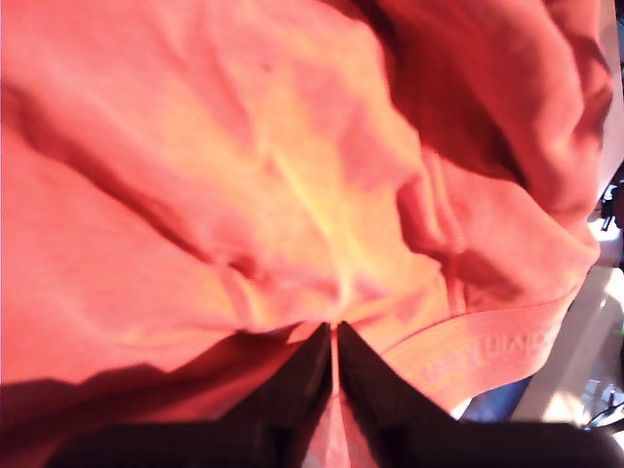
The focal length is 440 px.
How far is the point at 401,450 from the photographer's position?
60mm

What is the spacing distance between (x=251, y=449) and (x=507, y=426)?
1.27 inches

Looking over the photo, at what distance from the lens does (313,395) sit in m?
0.092

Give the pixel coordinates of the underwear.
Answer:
(245, 194)

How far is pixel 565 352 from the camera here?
0.358m

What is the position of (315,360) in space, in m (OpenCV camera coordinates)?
(-0.002, 0.028, 0.104)

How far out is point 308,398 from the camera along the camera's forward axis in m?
0.088

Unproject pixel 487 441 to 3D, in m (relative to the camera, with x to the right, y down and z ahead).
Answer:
(0.020, 0.024, 0.054)

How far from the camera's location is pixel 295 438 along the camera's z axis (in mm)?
76

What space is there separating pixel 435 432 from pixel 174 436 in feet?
0.109

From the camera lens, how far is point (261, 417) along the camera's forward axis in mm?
80

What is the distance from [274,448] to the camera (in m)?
0.063

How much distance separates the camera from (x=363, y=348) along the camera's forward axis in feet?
0.361
